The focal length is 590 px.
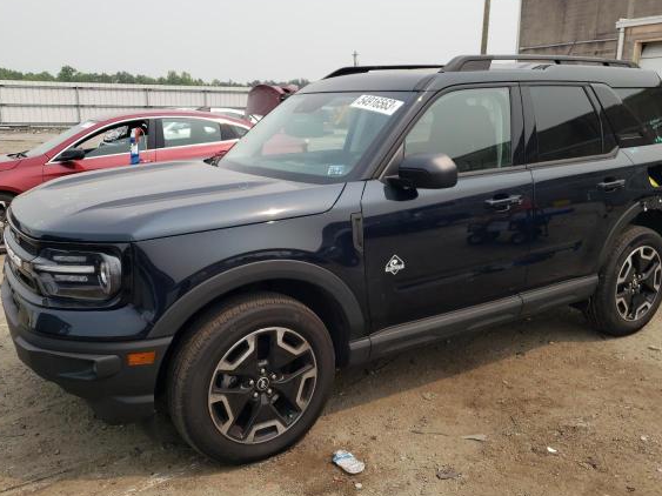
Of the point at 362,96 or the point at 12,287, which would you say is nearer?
the point at 12,287

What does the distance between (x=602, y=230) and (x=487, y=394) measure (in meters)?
1.41

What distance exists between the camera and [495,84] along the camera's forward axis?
351cm

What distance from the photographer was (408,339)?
10.5 feet

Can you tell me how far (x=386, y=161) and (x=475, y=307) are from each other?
1059 mm

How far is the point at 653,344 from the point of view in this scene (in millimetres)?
4266

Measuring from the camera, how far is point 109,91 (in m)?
28.2

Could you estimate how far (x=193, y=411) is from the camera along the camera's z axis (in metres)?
2.62

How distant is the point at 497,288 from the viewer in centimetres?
353

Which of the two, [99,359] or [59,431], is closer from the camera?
[99,359]

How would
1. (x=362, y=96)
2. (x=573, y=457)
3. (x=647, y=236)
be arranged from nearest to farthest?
(x=573, y=457)
(x=362, y=96)
(x=647, y=236)

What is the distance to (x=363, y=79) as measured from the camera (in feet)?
12.0

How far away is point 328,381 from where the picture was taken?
9.84 feet

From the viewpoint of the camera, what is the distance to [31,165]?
266 inches

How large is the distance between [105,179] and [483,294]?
2300 millimetres

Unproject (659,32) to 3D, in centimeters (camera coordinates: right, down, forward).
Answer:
(1043, -686, 1857)

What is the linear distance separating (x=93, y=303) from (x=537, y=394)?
257 cm

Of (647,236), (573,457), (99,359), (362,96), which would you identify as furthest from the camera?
(647,236)

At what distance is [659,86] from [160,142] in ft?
17.6

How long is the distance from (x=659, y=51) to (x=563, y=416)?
19608 mm

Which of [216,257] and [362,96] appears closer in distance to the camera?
[216,257]

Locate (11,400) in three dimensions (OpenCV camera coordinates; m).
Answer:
(-1.84, 0.88, 3.44)

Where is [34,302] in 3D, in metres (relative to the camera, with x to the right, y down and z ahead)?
(-1.28, 0.24, 2.58)
